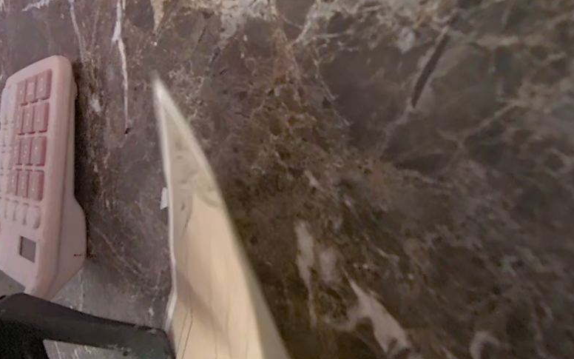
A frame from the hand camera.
Does the camera see the pink calculator at pixel [36, 183] from a shorter distance than the spot at pixel [263, 133]? (Y/N)
N
How far away from the viewer does the spot at pixel [401, 274] sit, in cm?
roughly 12.2 cm
Which one is closer up, the spot at pixel [339, 294] or the spot at pixel [240, 98]?
the spot at pixel [339, 294]
If I drew a straight line from the spot at pixel [240, 98] to the pink calculator at pixel [36, 183], how long would it be, in cm?
roughly 15.9 cm
distance from camera to the spot at pixel [275, 229], in cm?
roughly 15.7 cm
